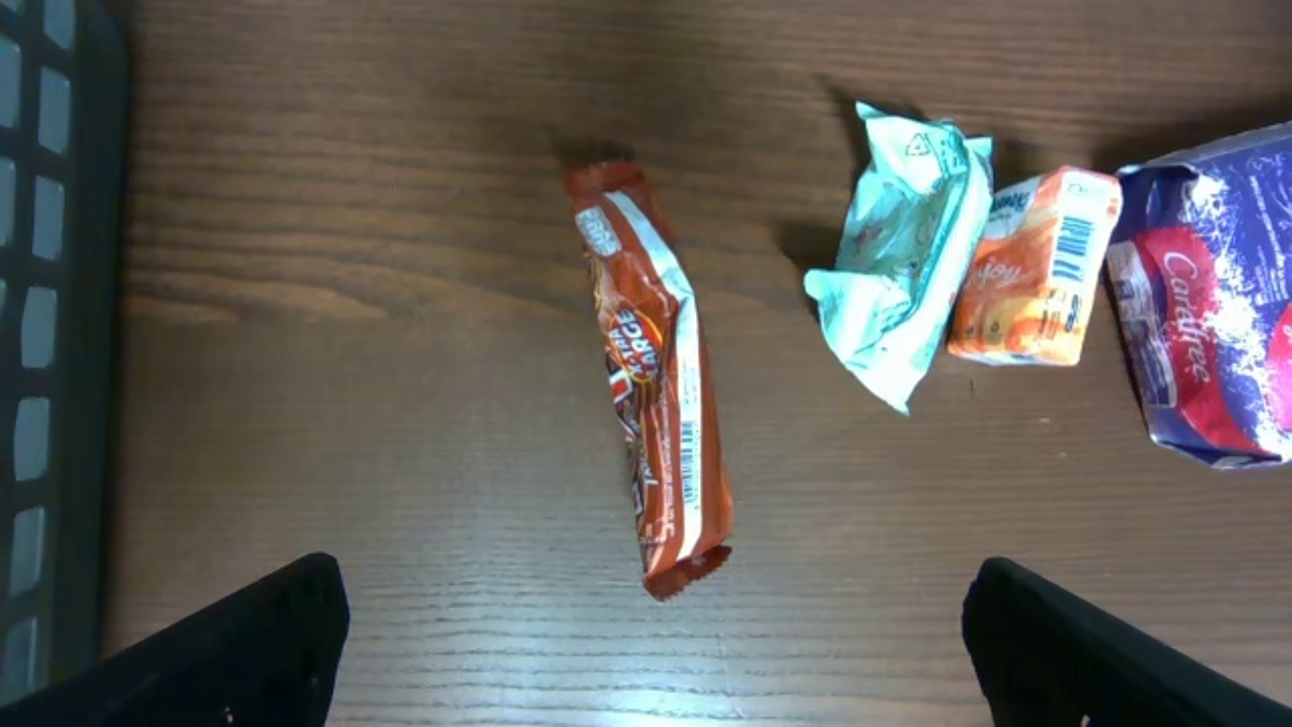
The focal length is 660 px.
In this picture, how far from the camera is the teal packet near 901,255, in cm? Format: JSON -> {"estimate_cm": 25.3}
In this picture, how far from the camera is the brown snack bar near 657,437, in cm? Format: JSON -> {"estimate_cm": 24.9}
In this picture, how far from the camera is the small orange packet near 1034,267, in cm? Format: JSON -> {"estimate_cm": 24.9}
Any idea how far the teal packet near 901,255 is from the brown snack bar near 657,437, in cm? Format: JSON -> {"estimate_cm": 11.7}
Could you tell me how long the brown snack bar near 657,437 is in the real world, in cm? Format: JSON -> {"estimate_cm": 18.3}
